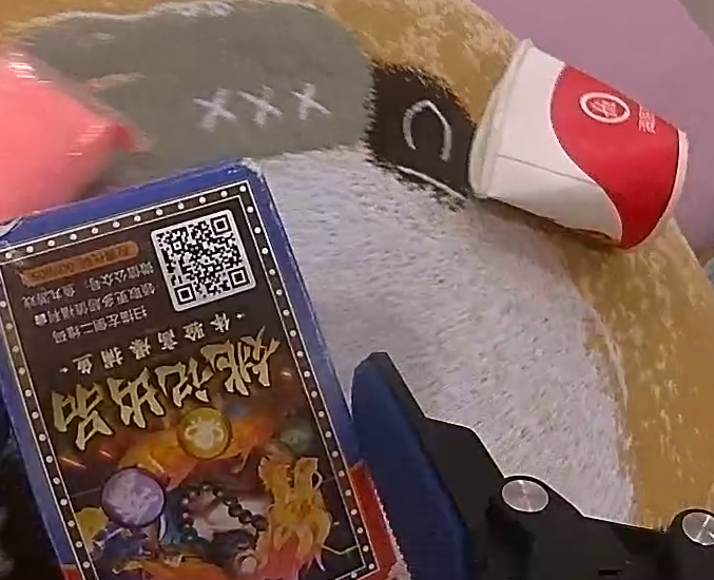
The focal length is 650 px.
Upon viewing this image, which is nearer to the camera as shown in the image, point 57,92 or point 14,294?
point 14,294

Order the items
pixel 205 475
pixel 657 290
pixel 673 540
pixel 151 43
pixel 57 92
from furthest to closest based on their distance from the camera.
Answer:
pixel 657 290 → pixel 151 43 → pixel 57 92 → pixel 205 475 → pixel 673 540

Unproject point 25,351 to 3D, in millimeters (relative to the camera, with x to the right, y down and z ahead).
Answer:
(-52, 11, 95)

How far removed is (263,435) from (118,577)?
0.034 metres

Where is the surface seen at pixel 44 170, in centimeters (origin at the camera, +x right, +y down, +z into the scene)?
(-6.7, -2.5, 12.7)

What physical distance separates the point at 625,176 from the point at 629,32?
0.869 m

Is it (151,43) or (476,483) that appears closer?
(476,483)

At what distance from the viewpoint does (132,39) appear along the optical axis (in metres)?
0.176

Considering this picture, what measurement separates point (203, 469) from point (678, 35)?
1241 mm

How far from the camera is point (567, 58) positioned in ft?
2.433

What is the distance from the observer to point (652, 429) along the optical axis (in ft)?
0.704

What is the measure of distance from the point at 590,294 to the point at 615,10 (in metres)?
0.905

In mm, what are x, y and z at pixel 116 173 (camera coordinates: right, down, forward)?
(-62, -30, 158)

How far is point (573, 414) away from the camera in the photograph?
0.651 ft

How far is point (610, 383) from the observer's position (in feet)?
0.696

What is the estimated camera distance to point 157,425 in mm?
101

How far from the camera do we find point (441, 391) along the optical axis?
178 millimetres

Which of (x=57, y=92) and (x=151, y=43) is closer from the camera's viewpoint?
(x=57, y=92)

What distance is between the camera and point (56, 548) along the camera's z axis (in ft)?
0.299

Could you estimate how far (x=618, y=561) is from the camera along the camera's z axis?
0.255ft

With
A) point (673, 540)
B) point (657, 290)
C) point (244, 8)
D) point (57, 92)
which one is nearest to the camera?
point (673, 540)

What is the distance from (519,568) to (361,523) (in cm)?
4.4

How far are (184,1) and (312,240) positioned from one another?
9.2cm
